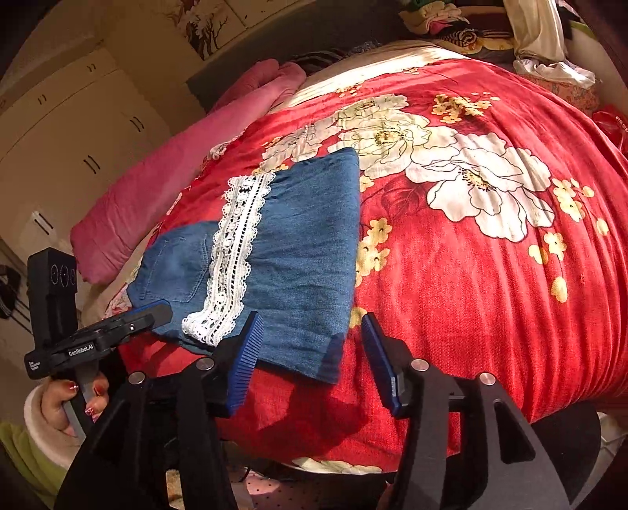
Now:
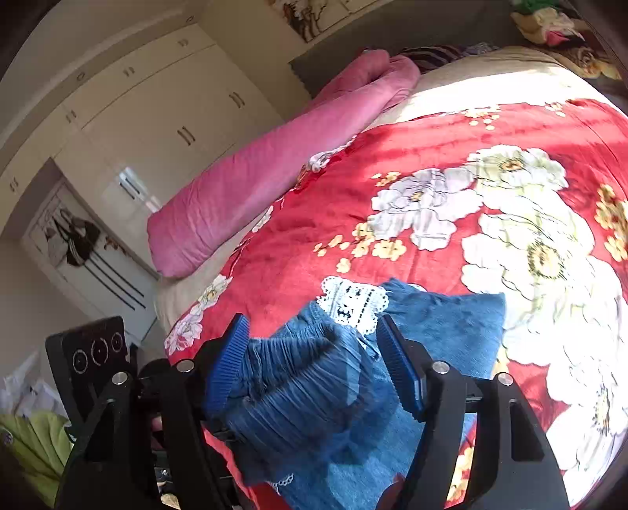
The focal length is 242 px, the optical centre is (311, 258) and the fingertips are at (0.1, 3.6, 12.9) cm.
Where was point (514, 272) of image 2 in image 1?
[365, 149]
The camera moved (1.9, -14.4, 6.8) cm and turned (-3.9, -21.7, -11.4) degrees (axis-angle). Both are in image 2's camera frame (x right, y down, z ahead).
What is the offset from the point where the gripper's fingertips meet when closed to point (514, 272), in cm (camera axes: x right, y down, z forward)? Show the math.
Match in image 1: (365, 149)
Lens distortion: too large to triangulate
Depth: about 15.2 cm
Right of the camera: about 17.3 cm
Down from the camera: about 1.3 cm
Offset = (right, down, depth) - fingertips = (17.3, 1.3, 15.2) - (0.1, 3.6, 12.9) = (17.2, -2.3, 2.3) cm
Between the fingers? no
